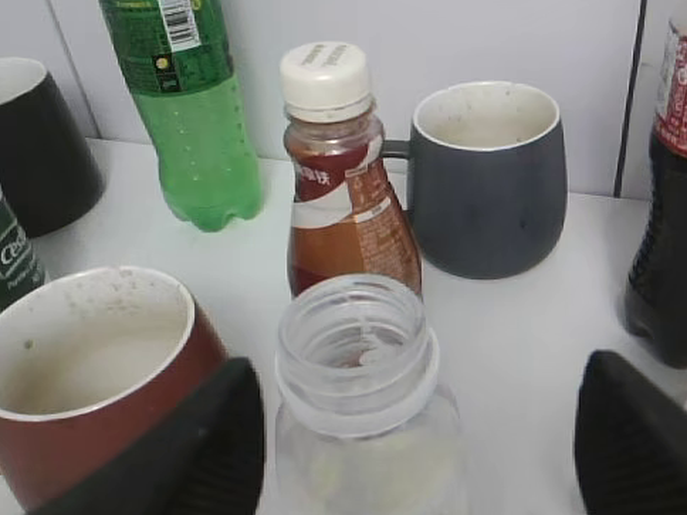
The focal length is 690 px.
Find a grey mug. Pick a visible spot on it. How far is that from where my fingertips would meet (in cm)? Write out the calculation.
Where the fingertips would meet: pixel (422, 414), depth ≈ 12.1 cm
Grey mug: pixel (486, 176), depth ≈ 33.3 cm
Forward = object depth - fingertip depth = 33.3 - 12.1 = 21.2 cm
Right of the fingertips ≈ 2.8 cm
Down from the fingertips ≈ -6.9 cm
Straight-line distance = sqrt(forward^2 + right^2 + down^2) = sqrt(21.2^2 + 2.8^2 + (-6.9)^2) = 22.5 cm
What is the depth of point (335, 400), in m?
0.155
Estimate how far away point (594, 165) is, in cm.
43.2
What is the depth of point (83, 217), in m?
0.447
